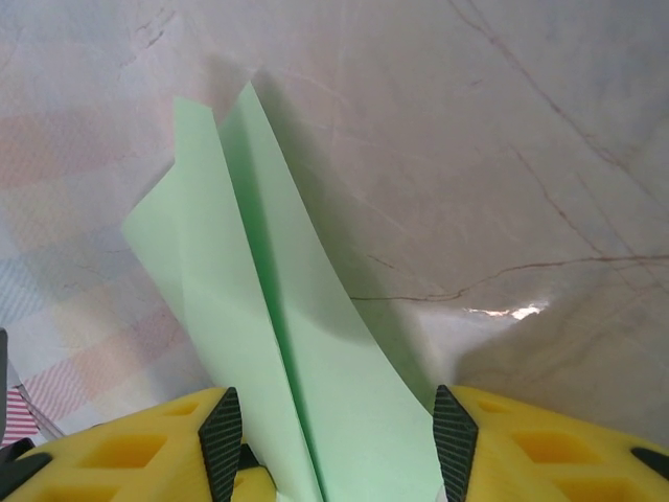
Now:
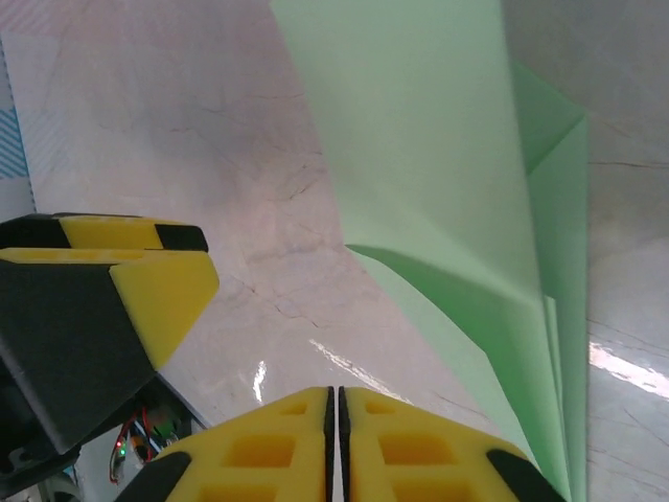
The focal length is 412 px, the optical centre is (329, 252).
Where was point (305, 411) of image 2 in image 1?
on the gripper
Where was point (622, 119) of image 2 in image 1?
[383, 251]
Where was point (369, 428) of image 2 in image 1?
on the gripper
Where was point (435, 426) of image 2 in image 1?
on the gripper
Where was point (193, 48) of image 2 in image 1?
[48, 211]
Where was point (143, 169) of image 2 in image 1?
[61, 323]
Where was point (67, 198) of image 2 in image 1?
[25, 350]
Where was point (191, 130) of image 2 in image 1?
[76, 285]
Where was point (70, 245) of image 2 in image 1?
out of view
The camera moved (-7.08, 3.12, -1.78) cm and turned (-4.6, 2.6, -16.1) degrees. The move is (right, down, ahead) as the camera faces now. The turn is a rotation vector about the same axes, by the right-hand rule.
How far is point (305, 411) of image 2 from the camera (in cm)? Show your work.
Match in image 1: it moves with the camera, so can't triangulate
Estimated depth ≈ 7.7 cm
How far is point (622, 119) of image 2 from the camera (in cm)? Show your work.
Match in image 1: (383, 251)
Lens distortion: small
Corrected for the turn = (383, 251) rotated by (4.6, -2.6, 16.1) degrees = (367, 231)
Disparity in x = 367 - 622 = -255 px
Pixels from centre = 367 - 329 = 38 px
Depth = (focal length · move right - pixels from centre · move ahead) / disparity = (412 · (-7.08) - 38 · (-1.78)) / (-255) = (-2916.96 - (-67.64)) / (-255) = -2849.32 / (-255) = 11.2 cm
